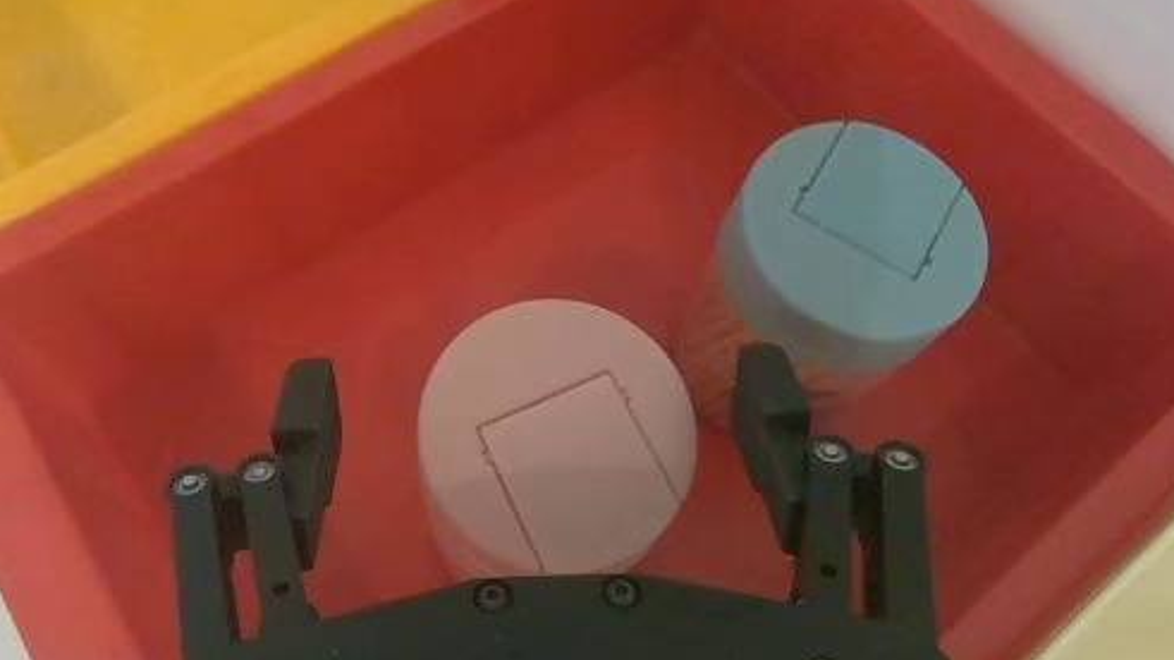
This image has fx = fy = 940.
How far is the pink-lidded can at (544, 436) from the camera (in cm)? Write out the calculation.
Physical size ≈ 4.8 cm
Opposite edges: (419, 439), (696, 433)
Size in the image = √((696 − 419)² + (439 − 433)²) = 277 px
Distance from the camera = focal length × physical size / size in the image = 940 × 4.8 / 277 = 16.3 cm
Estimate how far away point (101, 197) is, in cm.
19.8
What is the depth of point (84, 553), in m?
0.16
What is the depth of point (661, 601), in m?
0.11
